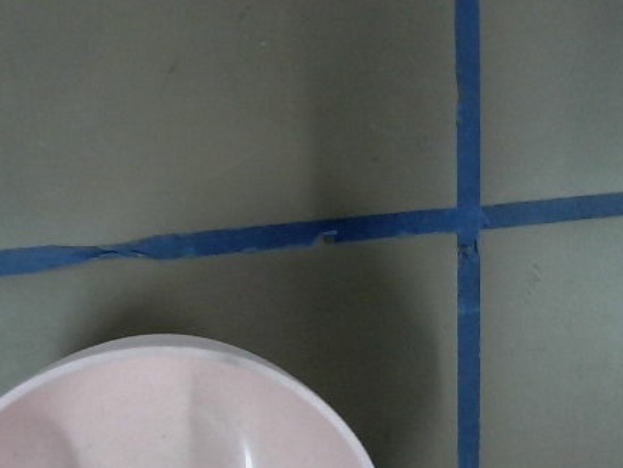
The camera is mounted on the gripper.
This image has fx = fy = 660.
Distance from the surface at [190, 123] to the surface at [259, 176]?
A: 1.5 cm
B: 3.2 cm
B
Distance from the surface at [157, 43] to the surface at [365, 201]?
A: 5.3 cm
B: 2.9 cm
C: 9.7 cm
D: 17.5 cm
C
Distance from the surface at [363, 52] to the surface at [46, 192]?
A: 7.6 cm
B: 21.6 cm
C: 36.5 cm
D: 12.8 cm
D
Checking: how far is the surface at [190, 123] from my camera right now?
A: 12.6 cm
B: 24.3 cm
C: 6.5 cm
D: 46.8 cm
B
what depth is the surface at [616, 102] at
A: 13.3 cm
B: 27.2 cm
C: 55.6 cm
B
